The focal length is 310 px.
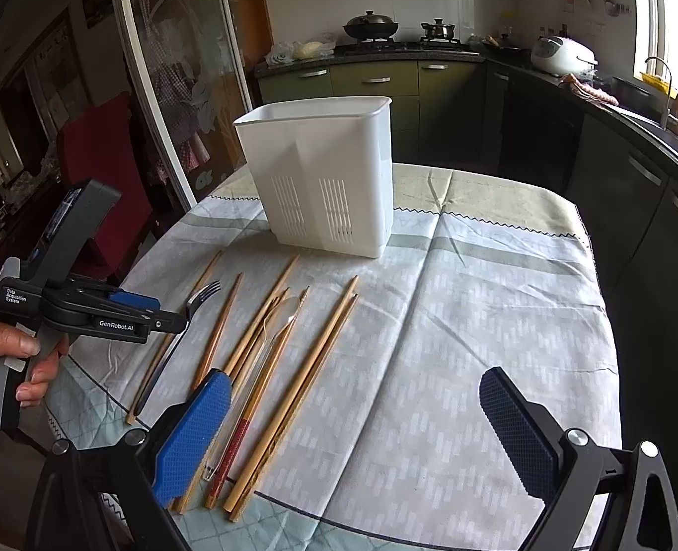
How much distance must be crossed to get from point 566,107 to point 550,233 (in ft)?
2.732

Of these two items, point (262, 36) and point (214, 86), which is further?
point (262, 36)

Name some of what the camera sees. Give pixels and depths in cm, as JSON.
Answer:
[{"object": "white slotted plastic holder", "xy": [324, 175], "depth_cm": 26.4}, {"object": "tablecloth", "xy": [478, 359], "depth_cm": 22.5}]

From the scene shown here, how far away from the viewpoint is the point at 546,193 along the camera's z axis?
1.233 ft

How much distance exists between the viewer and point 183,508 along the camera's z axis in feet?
0.533

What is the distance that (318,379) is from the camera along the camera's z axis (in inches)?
9.33

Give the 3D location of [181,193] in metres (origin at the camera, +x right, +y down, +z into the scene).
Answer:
(-0.498, -0.263, 0.855)

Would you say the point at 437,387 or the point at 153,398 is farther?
the point at 153,398

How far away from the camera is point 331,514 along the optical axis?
16.0 cm

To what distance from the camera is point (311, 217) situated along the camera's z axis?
0.311 meters

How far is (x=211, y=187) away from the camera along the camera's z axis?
1.060 metres

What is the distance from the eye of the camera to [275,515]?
0.532 feet

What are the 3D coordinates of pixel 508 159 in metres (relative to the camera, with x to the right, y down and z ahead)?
(0.842, -0.596, 1.291)

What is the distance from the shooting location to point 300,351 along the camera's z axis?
25.8cm

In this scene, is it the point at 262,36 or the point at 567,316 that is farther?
the point at 262,36

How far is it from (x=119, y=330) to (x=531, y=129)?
55.82 inches

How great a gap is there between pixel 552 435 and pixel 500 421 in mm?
27

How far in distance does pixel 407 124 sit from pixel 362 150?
63.12 inches
